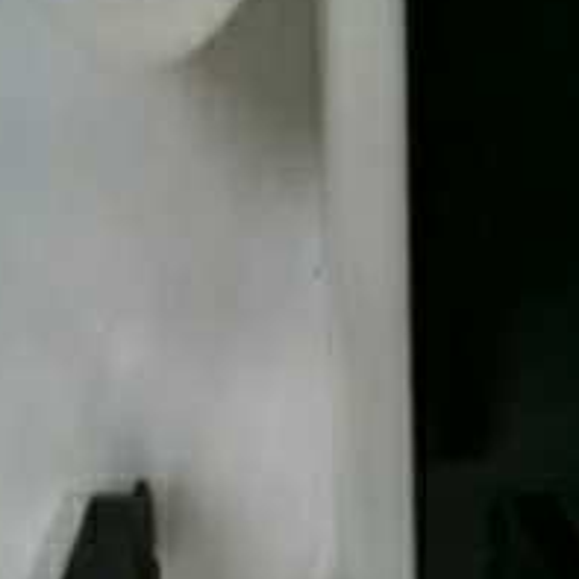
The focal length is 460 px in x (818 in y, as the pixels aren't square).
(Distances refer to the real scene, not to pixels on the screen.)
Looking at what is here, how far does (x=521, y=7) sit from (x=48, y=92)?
7.8 cm

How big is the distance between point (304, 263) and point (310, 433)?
0.75 inches

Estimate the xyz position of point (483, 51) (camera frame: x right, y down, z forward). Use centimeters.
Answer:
(3.3, -2.3, 8.0)

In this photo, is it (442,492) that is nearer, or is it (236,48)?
(236,48)

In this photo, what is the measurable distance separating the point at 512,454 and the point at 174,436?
0.222ft

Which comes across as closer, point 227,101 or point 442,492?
point 227,101

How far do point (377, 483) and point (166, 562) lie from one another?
4.7cm

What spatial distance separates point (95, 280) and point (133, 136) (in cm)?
1.6

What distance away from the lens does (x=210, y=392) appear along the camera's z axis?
0.276 ft

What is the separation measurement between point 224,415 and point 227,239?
1.9 cm

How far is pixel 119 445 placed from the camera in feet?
0.279

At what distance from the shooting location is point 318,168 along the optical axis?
0.078 m

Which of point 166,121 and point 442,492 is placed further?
point 442,492

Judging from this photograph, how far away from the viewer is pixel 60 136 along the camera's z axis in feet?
0.243

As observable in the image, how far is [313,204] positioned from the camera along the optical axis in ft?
0.258

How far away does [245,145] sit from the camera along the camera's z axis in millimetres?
76

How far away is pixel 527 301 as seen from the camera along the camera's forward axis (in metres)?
0.089

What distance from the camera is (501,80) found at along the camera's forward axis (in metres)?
0.081

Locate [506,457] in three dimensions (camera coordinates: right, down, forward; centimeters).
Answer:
(4.4, 1.9, 9.6)

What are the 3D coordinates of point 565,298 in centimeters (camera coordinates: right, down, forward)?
(5.3, 0.1, 9.0)

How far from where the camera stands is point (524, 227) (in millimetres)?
86
